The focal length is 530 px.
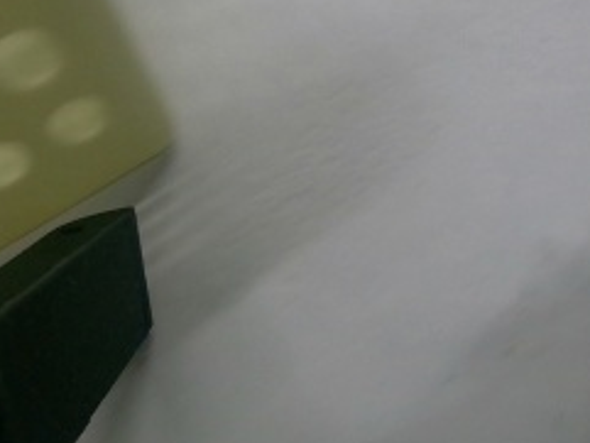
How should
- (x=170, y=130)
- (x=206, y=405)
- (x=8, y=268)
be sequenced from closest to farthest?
(x=8, y=268)
(x=206, y=405)
(x=170, y=130)

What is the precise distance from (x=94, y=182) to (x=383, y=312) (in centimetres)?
6.4

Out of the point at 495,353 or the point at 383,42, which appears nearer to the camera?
the point at 495,353

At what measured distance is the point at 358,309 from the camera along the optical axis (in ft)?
0.321

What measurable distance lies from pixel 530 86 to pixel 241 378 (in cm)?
8.8

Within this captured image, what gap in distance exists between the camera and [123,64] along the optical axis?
0.100 meters

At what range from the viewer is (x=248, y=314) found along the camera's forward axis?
100mm

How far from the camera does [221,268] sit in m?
0.105

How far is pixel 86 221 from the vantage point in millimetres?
86

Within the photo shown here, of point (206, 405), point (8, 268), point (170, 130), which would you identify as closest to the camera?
point (8, 268)

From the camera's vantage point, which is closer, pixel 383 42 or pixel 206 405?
pixel 206 405

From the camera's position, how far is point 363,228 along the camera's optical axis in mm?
105

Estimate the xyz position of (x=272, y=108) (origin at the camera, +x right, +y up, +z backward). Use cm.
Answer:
(-0.4, 2.5, -12.1)

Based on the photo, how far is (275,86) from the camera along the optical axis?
12.4 cm

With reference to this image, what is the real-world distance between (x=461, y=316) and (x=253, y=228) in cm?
4.4

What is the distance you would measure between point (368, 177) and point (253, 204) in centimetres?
2.4

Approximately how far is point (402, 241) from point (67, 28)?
0.066 metres

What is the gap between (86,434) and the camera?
0.310 feet

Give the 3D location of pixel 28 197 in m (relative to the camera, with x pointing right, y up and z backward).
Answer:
(-0.050, 0.004, -0.107)

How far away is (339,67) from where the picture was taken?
0.124m

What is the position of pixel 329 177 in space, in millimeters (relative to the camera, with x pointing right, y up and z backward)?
(7, 9, -112)

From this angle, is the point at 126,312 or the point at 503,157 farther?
the point at 503,157

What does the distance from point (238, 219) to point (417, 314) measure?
40mm
